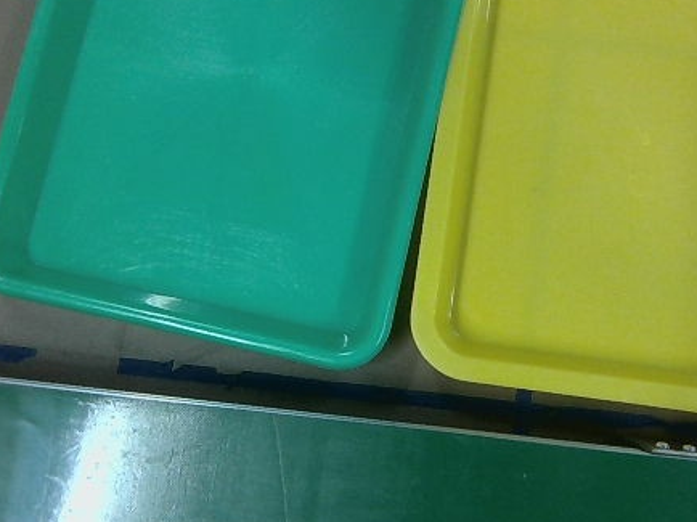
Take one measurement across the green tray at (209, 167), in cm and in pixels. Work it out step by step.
Actual span: about 24.6 cm
Edges: (27, 48), (430, 138)
Span in the image = sqrt((430 - 27)^2 + (138 - 48)^2) = 413 px
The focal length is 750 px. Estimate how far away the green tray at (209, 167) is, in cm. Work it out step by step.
Depth = focal length * actual span / span in the image = 750 * 24.6 / 413 = 44.7 cm
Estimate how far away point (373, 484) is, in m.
0.386
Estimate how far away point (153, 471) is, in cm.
38.2
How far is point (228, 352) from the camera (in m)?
0.456
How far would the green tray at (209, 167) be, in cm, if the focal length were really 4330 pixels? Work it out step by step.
Depth = focal length * actual span / span in the image = 4330 * 24.6 / 413 = 257.9 cm
